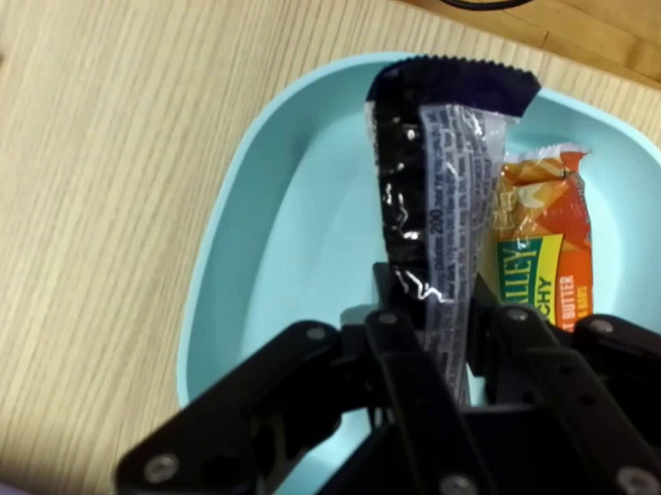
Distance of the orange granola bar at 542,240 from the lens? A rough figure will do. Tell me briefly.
About 190 mm from the camera.
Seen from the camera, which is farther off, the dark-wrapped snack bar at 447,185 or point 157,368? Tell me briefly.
Point 157,368, I'd say.
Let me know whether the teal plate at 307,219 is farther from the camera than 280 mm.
No.
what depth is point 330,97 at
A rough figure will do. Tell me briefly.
Roughly 209 mm.
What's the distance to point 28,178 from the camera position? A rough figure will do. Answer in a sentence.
I'd say 215 mm.
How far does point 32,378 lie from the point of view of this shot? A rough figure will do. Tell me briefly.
220 mm or so.
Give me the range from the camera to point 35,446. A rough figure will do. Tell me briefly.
223 mm, roughly.
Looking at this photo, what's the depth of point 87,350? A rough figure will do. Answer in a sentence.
It's roughly 221 mm from the lens.
